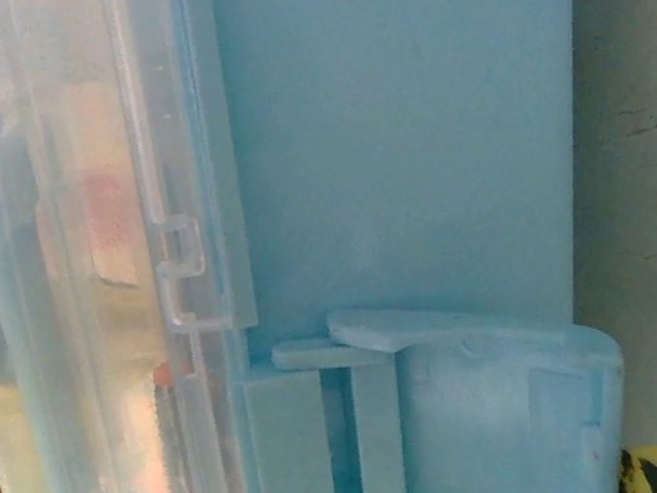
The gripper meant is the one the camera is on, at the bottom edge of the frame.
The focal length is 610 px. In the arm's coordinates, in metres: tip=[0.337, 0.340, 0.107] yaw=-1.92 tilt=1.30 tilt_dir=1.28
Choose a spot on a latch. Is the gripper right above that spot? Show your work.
Latch: at (329, 424)
Spot straight below the gripper: (300, 484)
Offset right in the image: about -0.001 m
Offset up in the image: about 0.009 m
Image right, in the arm's axes = (cos(yaw), sin(yaw)) = (cos(-1.92), sin(-1.92)) = (-0.342, -0.940)
Image up, in the arm's axes = (-sin(yaw), cos(yaw)) = (0.940, -0.342)
Move = offset right * image right + offset up * image up = -0.001 * (-0.342, -0.940) + 0.009 * (0.940, -0.342) = (0.009, -0.002) m
Target = tip + move = (0.337, 0.340) + (0.009, -0.002) = (0.346, 0.338) m
Distance to move = sqrt(0.009^2 + (-0.002)^2) = 0.009 m
Lined up (within 0.02 m)? 0.009 < 0.02, so yes
